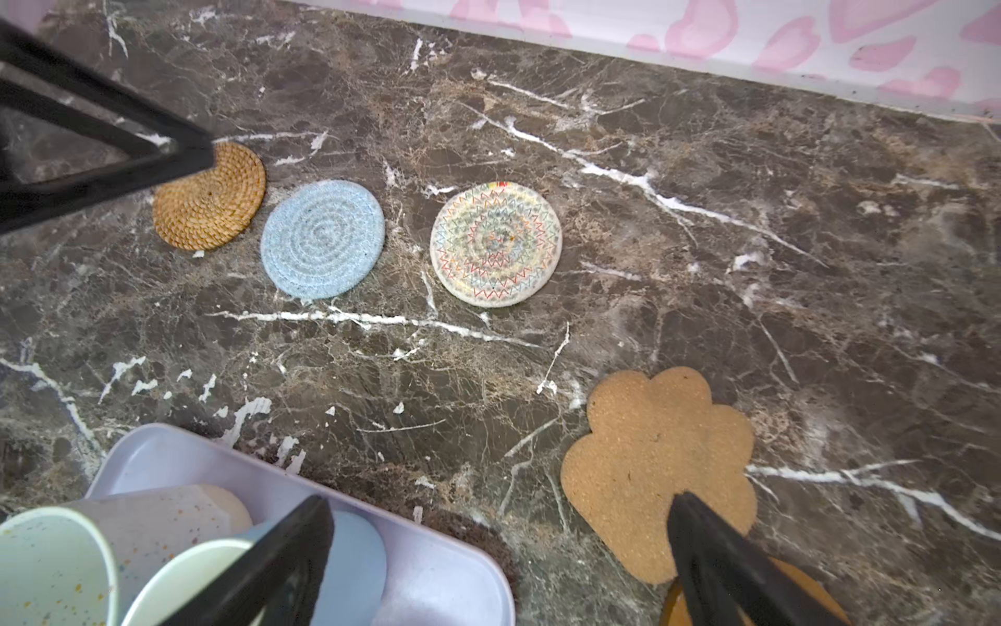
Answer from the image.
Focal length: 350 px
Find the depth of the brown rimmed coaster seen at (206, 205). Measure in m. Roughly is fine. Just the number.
0.32
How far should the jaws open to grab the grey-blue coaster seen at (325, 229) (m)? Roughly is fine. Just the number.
0.11
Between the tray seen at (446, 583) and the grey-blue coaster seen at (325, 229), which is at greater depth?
grey-blue coaster
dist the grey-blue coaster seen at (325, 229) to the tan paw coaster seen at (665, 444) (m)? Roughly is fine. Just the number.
0.31
